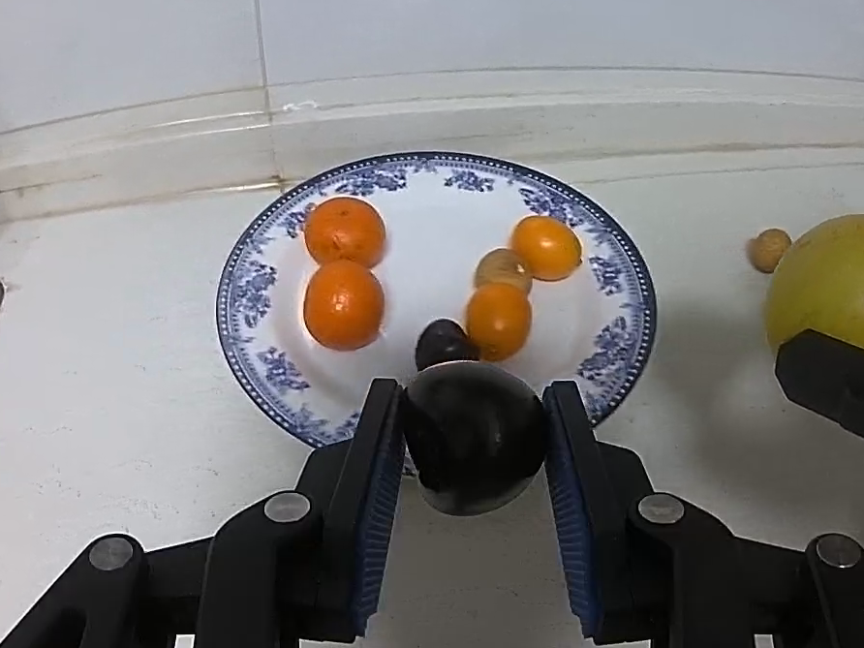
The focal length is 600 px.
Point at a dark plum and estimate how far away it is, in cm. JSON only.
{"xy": [474, 442], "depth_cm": 9.9}
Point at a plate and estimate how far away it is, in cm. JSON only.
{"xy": [615, 256], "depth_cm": 31.3}
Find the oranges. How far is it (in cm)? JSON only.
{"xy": [343, 303], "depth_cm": 24.8}
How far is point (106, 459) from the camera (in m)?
0.210
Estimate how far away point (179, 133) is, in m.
0.327
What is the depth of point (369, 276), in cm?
26.0
